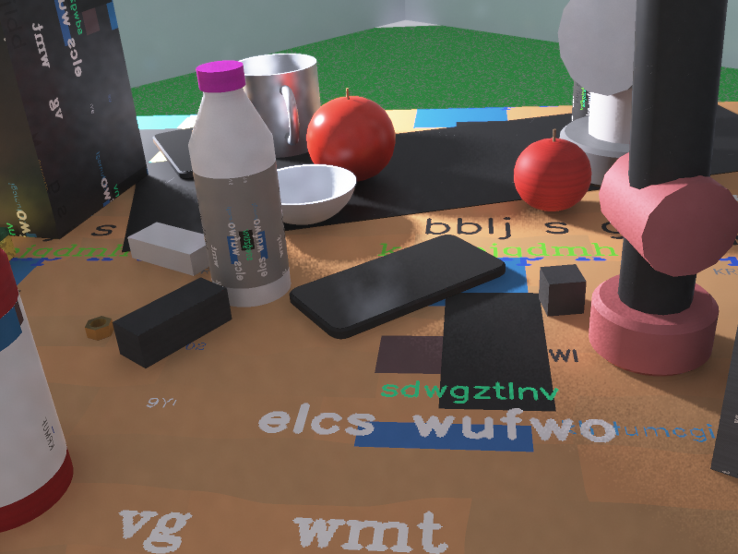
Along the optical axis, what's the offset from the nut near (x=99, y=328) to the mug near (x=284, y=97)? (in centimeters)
24.4 cm
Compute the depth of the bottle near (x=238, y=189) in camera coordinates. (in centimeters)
51.9 cm
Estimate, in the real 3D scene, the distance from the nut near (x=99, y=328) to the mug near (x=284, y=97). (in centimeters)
33.6 cm
